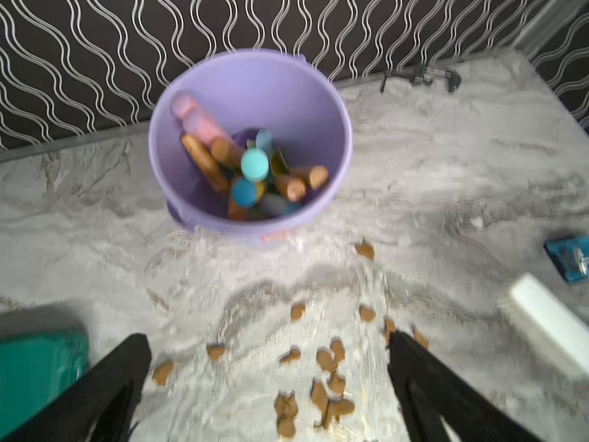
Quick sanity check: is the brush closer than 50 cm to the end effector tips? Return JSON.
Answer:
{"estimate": true}
